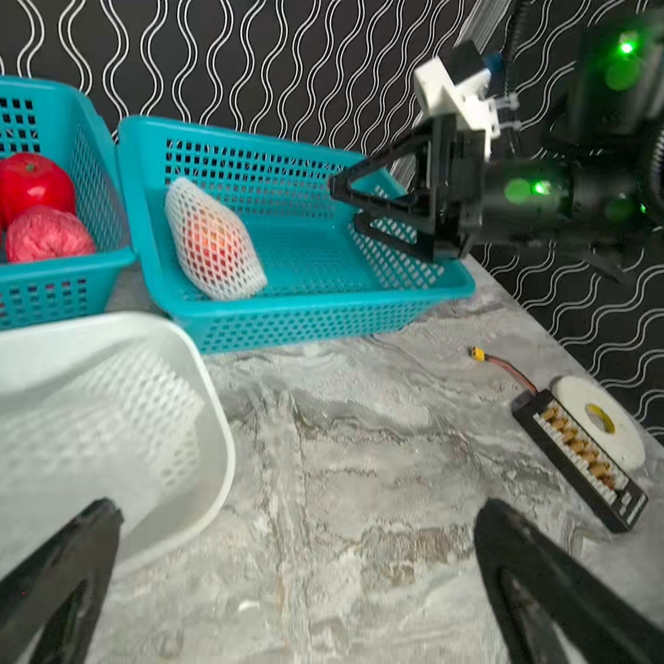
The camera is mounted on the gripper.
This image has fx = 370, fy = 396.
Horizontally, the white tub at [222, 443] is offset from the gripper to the left.
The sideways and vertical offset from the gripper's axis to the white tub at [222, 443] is 2.1 inches to the left and 4.0 inches down.
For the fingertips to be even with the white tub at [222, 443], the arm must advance 5.1 inches.
